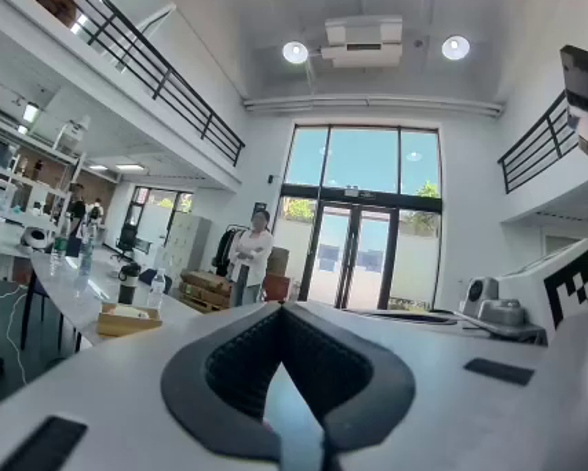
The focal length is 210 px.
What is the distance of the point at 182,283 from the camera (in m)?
3.261

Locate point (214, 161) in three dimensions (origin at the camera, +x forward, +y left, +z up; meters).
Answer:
(3.807, 1.610, 1.462)

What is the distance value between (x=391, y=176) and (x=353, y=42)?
2.762 metres

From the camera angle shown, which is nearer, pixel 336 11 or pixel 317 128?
pixel 336 11

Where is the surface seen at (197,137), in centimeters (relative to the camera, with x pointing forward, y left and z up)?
(319.6, 172.3, 172.9)

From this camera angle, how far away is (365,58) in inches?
125.41

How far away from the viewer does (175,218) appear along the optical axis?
4.651 metres

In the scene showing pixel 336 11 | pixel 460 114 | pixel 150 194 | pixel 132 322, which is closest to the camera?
pixel 132 322

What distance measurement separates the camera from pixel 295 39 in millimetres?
3360

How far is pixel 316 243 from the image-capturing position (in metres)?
4.384

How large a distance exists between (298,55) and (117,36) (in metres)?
3.196

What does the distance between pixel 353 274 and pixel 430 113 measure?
4047mm

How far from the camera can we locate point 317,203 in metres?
4.477

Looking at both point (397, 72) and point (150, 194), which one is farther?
point (150, 194)

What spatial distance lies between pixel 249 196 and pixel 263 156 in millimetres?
1065

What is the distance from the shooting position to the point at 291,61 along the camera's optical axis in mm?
3285

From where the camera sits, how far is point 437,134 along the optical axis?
3.943 meters

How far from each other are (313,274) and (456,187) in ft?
11.303

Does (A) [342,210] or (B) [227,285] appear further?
(A) [342,210]

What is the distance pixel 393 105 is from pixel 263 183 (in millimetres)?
3532

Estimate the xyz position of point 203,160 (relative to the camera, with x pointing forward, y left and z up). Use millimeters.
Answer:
(3572, 1745, 1412)

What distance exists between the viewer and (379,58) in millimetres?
3106

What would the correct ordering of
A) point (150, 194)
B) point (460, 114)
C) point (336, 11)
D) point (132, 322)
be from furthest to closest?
point (150, 194) → point (460, 114) → point (336, 11) → point (132, 322)
